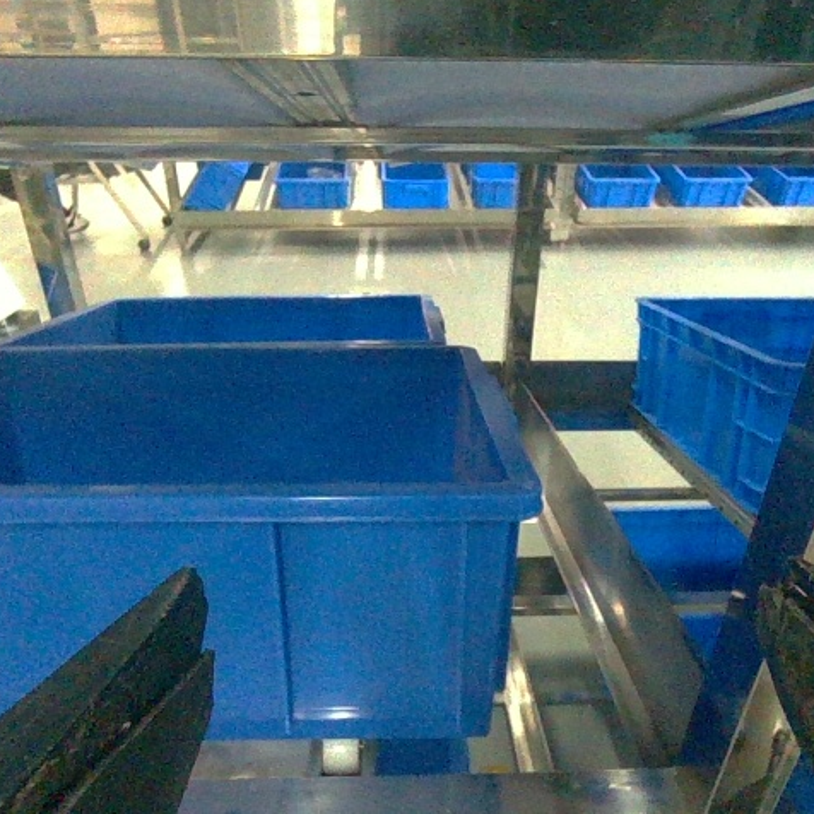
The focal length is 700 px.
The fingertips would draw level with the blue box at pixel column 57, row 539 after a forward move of 7.9 in.
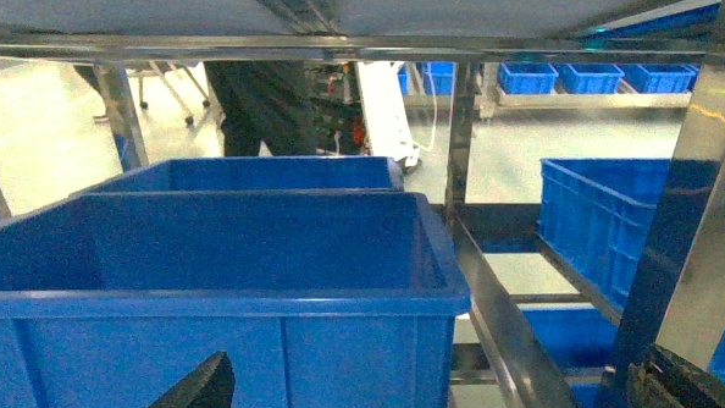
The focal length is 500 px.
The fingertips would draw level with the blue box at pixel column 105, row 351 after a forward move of 7.9 in.
